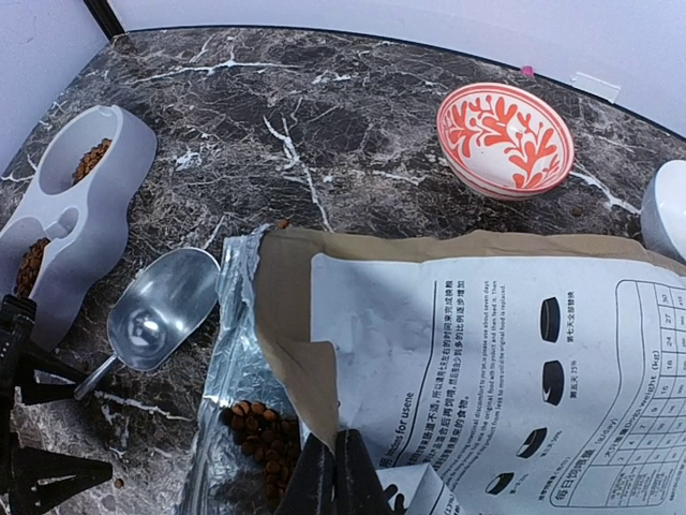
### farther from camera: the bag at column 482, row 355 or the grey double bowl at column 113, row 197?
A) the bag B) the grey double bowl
B) the grey double bowl

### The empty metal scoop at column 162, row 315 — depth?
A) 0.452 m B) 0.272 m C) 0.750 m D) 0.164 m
B) 0.272 m

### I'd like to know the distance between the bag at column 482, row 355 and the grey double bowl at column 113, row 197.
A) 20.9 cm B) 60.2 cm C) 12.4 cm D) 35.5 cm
D) 35.5 cm

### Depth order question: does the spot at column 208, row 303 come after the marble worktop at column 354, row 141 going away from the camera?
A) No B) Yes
A) No

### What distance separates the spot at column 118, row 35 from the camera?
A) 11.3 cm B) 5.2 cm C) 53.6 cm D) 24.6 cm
C) 53.6 cm

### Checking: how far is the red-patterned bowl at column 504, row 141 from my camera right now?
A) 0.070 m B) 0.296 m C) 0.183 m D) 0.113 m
B) 0.296 m

